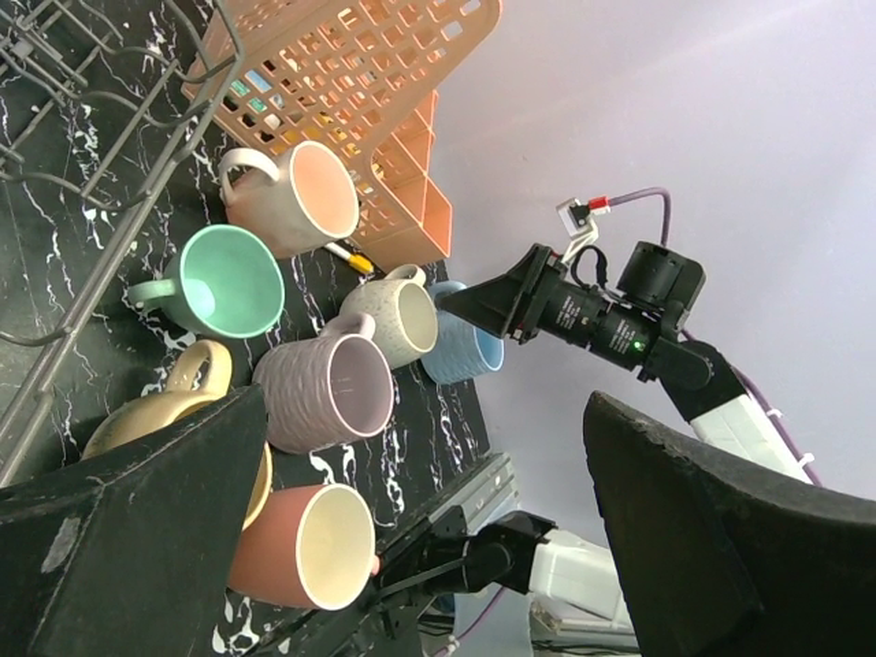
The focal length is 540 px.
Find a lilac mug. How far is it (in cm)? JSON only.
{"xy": [326, 383], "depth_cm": 42.1}
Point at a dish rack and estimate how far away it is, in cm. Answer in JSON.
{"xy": [34, 55], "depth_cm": 35.9}
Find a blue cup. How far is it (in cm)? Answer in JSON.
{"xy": [467, 352], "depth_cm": 68.5}
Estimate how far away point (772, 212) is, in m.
0.655
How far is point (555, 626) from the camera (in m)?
0.853
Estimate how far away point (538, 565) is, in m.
0.524
